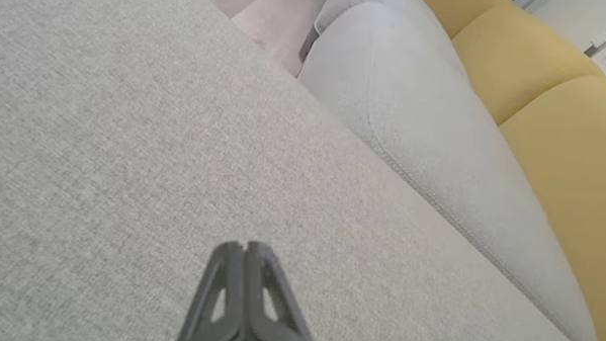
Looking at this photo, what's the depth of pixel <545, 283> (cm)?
74.6 cm
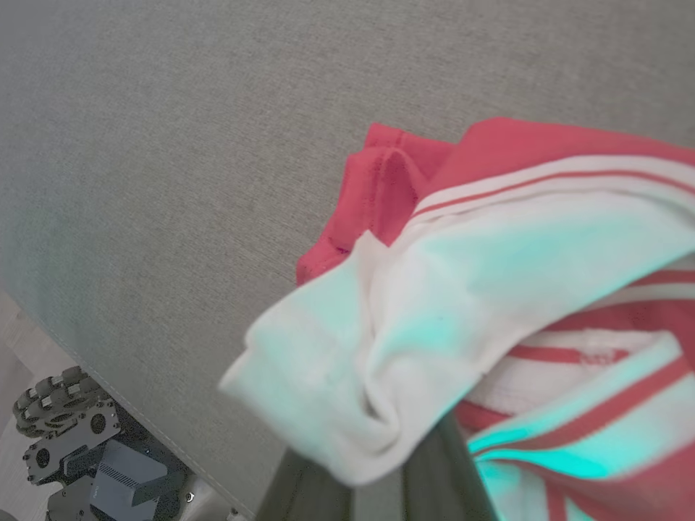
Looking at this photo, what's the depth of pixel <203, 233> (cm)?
22.7 cm
